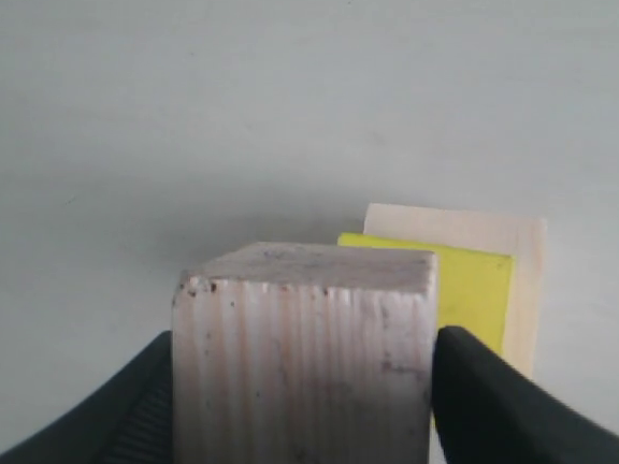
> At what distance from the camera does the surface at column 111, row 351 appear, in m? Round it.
Roughly 0.40 m.
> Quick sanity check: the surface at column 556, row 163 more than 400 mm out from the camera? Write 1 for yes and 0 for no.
0
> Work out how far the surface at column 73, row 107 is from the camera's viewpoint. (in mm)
Roughly 445 mm.
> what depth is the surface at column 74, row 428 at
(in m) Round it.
Roughly 0.08 m.
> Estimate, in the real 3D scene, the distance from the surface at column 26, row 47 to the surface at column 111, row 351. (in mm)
Roughly 284 mm.
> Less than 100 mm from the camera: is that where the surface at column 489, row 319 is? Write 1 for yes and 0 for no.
0
